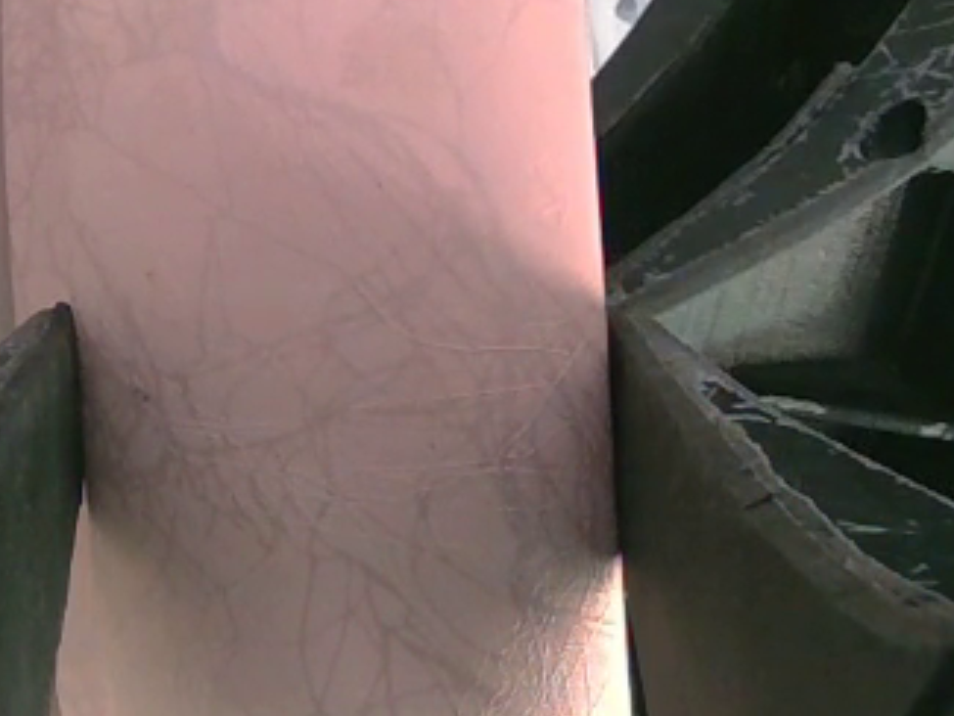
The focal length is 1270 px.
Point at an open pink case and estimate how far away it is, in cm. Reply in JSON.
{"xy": [289, 13], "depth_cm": 13.1}
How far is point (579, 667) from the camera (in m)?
0.132
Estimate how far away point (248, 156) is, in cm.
13.0
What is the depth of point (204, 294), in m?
0.130
